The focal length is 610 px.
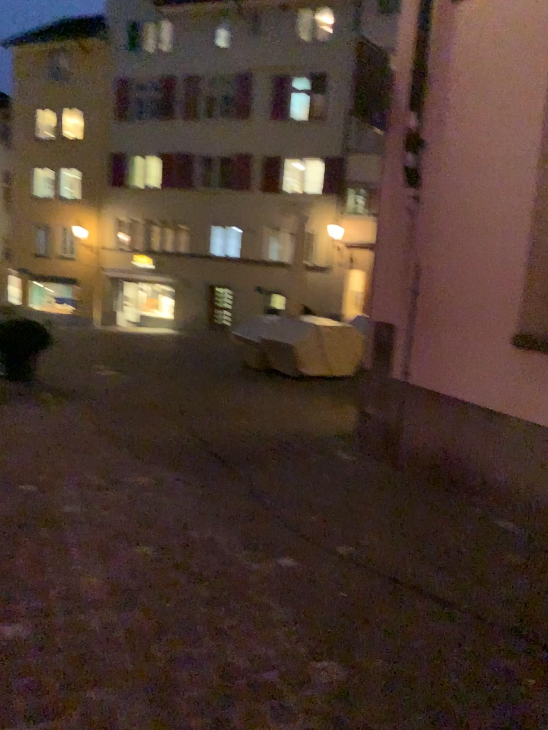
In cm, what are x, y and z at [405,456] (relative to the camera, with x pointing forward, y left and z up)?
(428, -94, -70)

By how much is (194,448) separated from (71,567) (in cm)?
208

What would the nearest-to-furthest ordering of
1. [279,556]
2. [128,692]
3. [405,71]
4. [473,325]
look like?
1. [128,692]
2. [279,556]
3. [473,325]
4. [405,71]

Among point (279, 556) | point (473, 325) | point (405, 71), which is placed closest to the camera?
point (279, 556)

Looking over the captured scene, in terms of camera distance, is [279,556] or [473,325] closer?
[279,556]

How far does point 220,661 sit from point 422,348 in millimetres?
2763

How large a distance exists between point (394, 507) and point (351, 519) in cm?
33

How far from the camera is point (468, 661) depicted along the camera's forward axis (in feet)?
6.99

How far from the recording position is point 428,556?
9.76ft

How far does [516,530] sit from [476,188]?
204 centimetres

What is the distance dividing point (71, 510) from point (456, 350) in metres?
2.56

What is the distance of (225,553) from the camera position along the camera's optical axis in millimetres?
2936

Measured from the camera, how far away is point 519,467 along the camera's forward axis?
3.64m

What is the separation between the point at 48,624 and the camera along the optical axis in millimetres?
2252

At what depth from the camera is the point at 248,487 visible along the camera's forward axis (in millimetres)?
3994

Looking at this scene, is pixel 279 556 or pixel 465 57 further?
pixel 465 57

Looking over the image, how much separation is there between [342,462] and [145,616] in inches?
96.0

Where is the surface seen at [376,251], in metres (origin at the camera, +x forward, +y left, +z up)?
(4.41, -0.76, 0.77)

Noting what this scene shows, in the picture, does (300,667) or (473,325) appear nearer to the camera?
(300,667)

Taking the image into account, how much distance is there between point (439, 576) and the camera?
277 centimetres

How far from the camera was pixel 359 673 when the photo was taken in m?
2.05

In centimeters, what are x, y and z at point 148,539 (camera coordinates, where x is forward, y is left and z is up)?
(308, 63, -93)

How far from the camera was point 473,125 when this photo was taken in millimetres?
3789
